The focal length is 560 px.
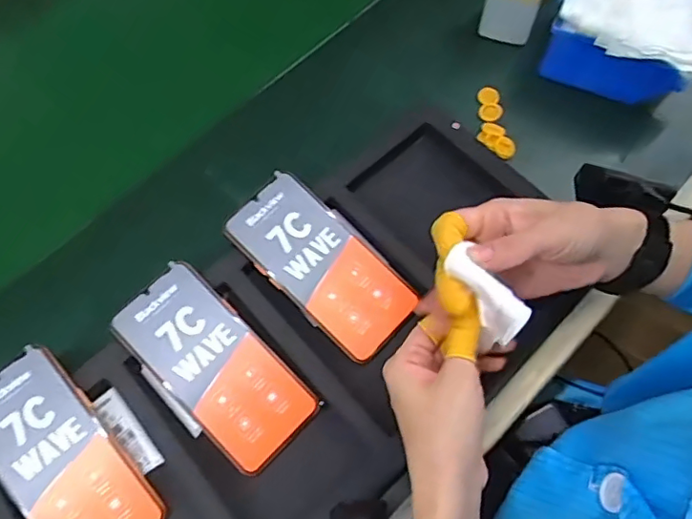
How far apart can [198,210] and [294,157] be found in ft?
0.336

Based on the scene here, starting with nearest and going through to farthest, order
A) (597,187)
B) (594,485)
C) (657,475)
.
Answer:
(657,475) < (594,485) < (597,187)

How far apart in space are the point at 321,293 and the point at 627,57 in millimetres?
330

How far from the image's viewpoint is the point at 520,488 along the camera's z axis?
0.342 metres

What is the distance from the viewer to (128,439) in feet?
1.405

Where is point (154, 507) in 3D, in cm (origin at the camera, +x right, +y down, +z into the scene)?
(-13.8, 17.8, 40.0)

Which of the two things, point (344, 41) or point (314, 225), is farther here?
point (344, 41)

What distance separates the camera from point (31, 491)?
391 millimetres

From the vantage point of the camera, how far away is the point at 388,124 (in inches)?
20.99

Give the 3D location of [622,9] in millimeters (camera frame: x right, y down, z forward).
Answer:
(239, -217, 481)

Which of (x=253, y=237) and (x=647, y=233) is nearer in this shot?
(x=647, y=233)

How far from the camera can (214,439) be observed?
0.413 metres

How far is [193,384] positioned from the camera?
42.0 centimetres

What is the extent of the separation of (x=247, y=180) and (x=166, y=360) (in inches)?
7.17

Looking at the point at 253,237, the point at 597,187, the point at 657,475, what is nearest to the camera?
the point at 657,475

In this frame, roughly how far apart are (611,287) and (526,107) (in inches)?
9.48

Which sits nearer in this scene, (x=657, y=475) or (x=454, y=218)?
(x=657, y=475)

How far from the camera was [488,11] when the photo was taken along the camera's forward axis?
1.787 ft

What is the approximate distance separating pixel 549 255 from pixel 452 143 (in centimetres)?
18.6

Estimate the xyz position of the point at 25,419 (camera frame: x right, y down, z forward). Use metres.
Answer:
(-0.233, 0.116, 0.404)

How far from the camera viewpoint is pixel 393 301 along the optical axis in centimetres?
44.7

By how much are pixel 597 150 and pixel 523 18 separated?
15.1 centimetres

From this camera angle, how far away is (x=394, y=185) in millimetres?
493
